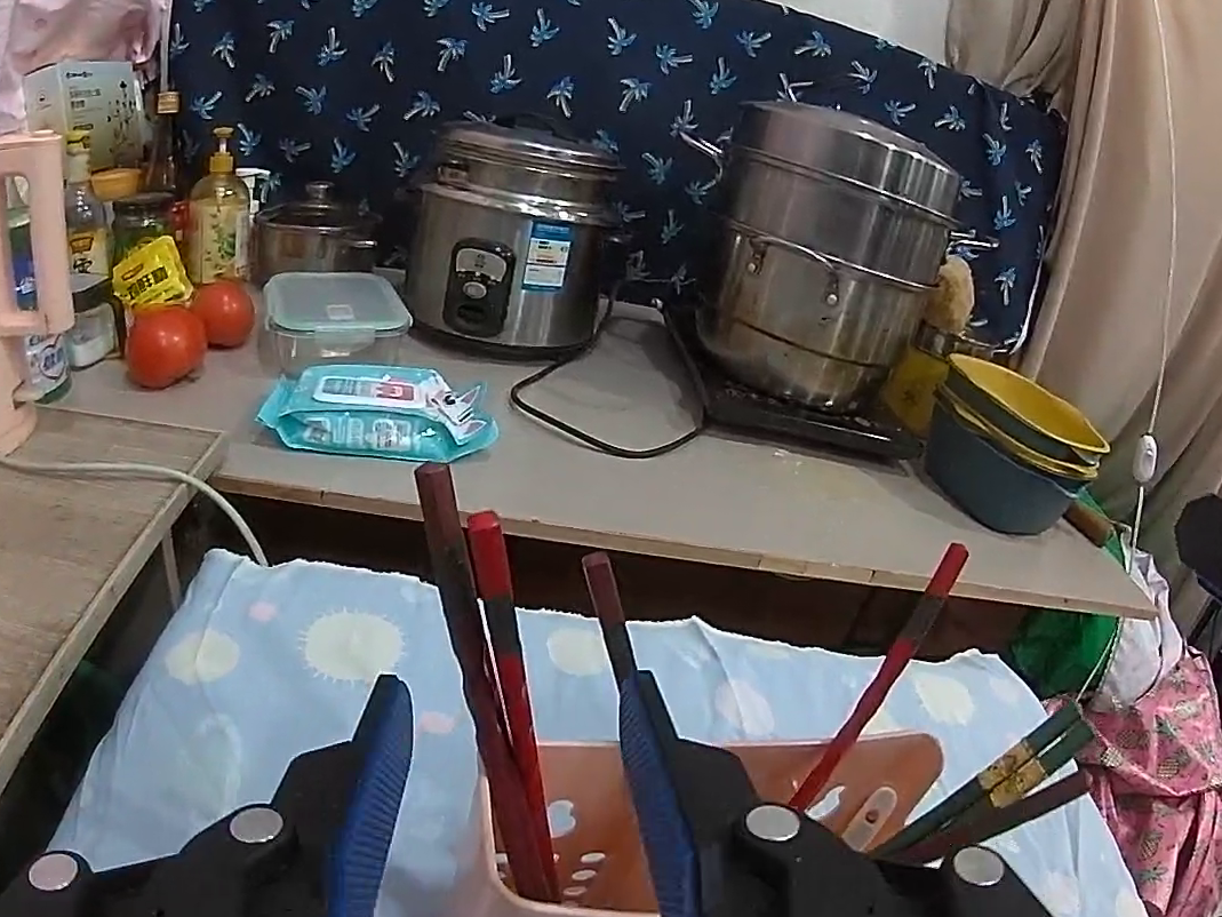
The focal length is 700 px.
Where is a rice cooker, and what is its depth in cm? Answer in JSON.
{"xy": [513, 225], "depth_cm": 70.7}
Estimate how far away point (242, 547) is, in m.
0.56
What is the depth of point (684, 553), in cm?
55.5
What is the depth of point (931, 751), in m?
0.23
